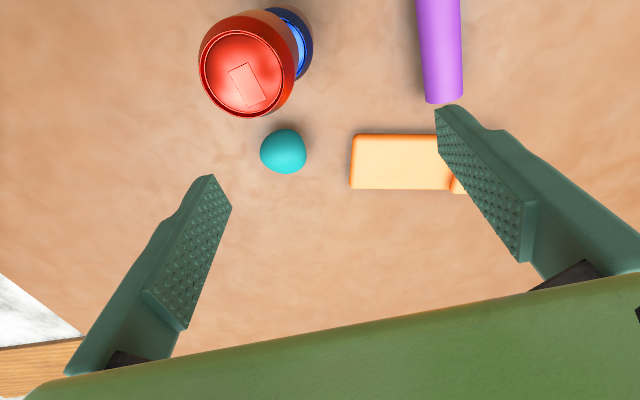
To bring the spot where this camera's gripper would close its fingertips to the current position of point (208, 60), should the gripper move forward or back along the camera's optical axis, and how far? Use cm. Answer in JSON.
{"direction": "forward", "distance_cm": 3.7}

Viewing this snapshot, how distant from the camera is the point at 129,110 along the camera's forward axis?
36.8 centimetres

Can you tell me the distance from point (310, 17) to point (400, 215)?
291 millimetres

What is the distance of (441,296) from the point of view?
57.9 centimetres

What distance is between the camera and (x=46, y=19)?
31.3 cm

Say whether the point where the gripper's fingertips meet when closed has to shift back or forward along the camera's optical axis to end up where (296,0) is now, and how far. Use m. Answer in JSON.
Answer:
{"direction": "forward", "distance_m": 0.161}

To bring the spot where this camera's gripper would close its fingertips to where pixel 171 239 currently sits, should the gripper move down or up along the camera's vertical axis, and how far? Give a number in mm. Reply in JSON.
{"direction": "down", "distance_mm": 32}

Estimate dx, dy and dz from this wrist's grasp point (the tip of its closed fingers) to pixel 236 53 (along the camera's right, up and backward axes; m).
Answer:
(-0.051, 0.069, -0.035)

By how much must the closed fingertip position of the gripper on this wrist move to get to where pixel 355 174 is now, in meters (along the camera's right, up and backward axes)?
(0.045, 0.016, -0.258)

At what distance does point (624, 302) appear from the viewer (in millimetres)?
39

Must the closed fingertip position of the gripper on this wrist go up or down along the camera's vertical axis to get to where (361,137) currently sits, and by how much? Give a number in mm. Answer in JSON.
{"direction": "up", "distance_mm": 60}

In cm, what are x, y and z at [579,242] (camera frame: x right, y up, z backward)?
(5.3, -0.9, -6.2)

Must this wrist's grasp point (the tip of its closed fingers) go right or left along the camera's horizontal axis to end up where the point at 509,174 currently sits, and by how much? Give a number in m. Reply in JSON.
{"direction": "right", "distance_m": 0.050}

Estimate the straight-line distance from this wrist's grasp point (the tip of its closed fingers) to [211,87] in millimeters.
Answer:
99

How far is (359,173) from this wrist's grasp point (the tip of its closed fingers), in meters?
0.263

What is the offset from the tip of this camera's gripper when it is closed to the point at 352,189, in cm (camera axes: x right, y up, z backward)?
(4.5, -0.2, -29.2)

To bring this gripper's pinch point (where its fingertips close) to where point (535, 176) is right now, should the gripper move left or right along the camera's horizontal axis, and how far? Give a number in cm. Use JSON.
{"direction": "right", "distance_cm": 5.4}

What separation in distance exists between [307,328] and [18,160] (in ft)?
1.778

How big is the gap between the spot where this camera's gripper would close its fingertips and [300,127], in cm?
25.0

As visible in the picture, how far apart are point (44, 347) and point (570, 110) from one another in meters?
3.064
